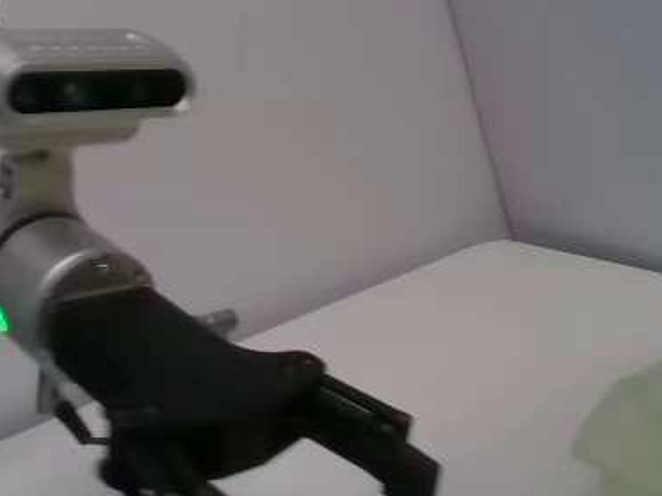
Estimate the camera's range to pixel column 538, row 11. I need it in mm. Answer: Roughly 808 millimeters
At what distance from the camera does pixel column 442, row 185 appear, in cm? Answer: Roughly 95.8 centimeters
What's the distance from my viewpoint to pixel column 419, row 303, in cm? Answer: Roughly 85.9 centimeters
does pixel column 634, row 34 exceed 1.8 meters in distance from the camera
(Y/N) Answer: N
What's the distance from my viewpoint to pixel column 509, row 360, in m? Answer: Roughly 0.704 meters
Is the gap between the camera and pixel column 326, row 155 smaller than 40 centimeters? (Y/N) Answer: N
